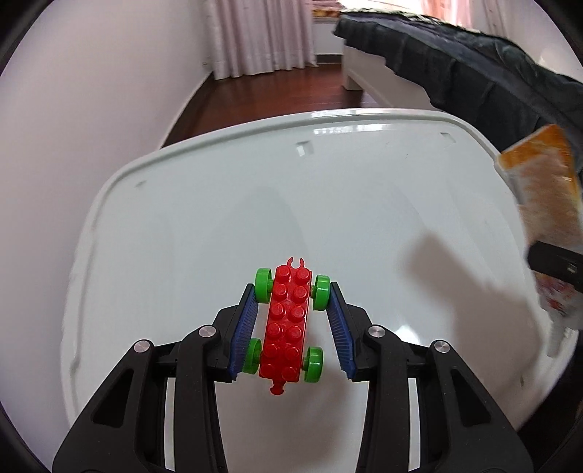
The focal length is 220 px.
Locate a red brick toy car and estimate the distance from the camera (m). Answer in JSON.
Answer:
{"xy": [288, 322], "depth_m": 0.092}

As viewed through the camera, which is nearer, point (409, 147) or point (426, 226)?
point (426, 226)

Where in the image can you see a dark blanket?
(474,69)

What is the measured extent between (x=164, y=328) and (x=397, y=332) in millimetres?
183

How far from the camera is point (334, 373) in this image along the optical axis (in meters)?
0.130

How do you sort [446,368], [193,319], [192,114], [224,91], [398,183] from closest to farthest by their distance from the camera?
1. [446,368]
2. [193,319]
3. [398,183]
4. [192,114]
5. [224,91]

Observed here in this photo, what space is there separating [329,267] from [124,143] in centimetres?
80.4

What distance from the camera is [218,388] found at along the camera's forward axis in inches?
5.02

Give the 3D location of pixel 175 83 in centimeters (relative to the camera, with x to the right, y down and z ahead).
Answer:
(-63.9, -82.5, 87.7)

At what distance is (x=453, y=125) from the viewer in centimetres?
27.8

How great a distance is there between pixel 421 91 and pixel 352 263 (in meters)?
0.618

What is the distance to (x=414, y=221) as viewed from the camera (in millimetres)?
190

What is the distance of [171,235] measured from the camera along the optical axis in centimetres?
20.3

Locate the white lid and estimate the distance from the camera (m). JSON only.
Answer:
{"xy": [254, 204], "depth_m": 0.214}

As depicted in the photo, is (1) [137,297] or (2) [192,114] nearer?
(1) [137,297]

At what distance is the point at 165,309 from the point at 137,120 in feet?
2.779

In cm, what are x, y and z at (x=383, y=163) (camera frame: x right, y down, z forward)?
(10.1, -8.2, 23.0)

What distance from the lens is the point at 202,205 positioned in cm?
22.0

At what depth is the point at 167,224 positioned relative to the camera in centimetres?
21.1

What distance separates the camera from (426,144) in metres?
0.247
